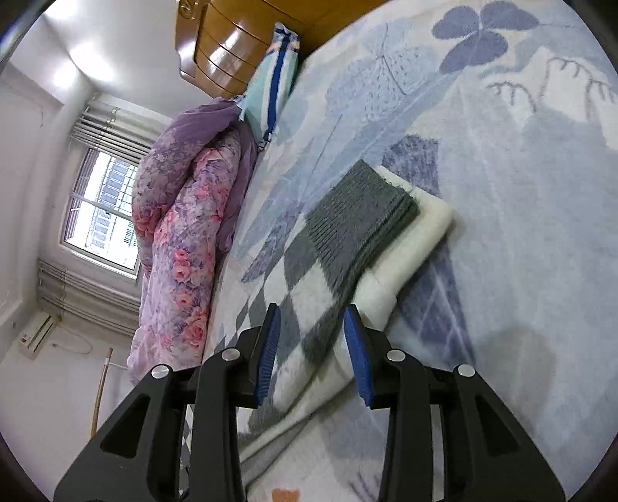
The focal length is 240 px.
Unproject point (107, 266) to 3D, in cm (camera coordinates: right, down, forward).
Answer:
(-253.9, 20.9, 213.8)

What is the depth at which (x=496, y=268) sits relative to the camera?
8.3cm

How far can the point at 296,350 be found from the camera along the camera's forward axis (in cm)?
14.0

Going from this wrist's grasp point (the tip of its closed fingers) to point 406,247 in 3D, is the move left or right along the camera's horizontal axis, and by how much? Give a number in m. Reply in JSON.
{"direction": "right", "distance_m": 0.046}

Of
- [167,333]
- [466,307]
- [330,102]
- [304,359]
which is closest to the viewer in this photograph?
[466,307]

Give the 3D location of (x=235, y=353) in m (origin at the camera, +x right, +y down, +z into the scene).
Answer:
(-0.027, 0.037, 0.076)

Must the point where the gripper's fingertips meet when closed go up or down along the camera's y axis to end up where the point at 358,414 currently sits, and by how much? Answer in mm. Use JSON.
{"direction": "down", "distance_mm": 59}

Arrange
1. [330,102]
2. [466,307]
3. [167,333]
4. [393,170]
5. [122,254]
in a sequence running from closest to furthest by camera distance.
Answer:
[466,307] < [393,170] < [330,102] < [167,333] < [122,254]

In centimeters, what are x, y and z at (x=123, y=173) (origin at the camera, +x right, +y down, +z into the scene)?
(-231.7, -94.7, 213.7)

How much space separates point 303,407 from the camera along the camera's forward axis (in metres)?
0.125

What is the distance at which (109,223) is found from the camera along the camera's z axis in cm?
217.0

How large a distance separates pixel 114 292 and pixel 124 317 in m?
0.357

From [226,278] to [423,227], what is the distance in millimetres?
378

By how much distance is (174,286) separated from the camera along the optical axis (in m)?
0.427

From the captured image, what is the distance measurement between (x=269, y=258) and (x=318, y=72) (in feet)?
1.211

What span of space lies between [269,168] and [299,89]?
0.212 metres

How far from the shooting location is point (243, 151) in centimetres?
54.2

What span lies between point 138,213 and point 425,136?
61.3 centimetres

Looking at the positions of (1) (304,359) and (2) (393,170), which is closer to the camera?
(1) (304,359)

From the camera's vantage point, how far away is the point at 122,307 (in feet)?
7.302

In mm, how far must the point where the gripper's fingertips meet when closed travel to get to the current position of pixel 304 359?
29

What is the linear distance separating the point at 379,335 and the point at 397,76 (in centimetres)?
23.0

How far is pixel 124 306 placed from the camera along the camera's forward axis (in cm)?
223.7

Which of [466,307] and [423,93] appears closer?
[466,307]

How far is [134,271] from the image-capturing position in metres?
2.406

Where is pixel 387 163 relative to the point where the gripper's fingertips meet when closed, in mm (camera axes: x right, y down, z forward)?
(56, -101, 31)

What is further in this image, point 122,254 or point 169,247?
point 122,254
